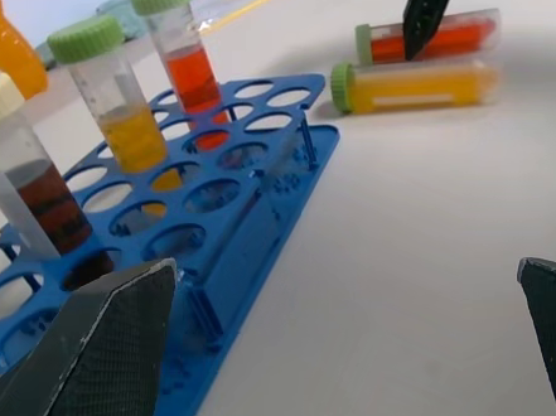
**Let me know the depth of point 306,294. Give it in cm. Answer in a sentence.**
Relative to the camera, point 306,294 sits at a depth of 22.8 centimetres.

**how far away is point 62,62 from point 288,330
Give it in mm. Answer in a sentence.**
The real-world distance between point 288,330 and point 62,62 is approximately 162 millimetres.

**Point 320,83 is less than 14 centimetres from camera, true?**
nope

